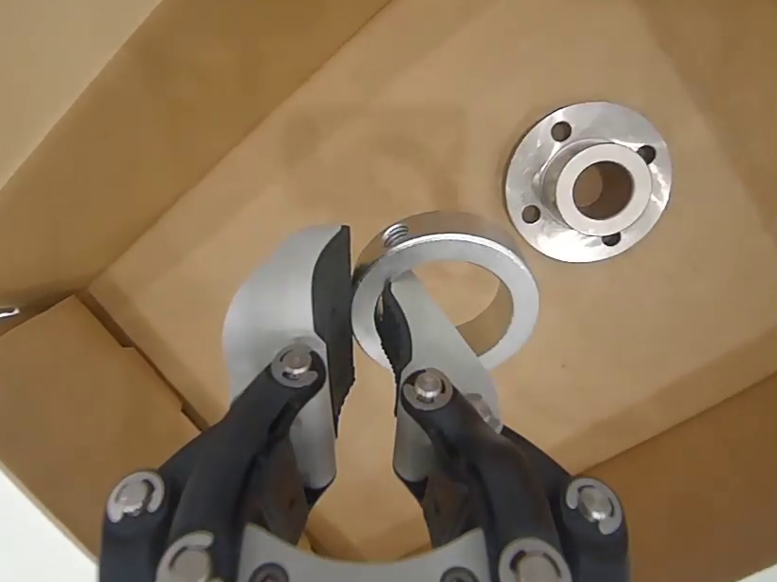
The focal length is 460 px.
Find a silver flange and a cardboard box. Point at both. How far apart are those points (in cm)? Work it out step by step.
Silver flange: at (609, 185), depth ≈ 15.7 cm
Cardboard box: at (178, 18), depth ≈ 11.7 cm
Offset in the image plane ≈ 13.9 cm
Depth offset = 15.7 - 11.7 = 4.0 cm
Total distance = √(offset in the image plane² + depth offset²) = √(13.9² + 4.0²) = 14.5 cm
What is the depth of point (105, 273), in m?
0.208
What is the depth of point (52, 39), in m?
0.137
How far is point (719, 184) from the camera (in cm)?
15.5
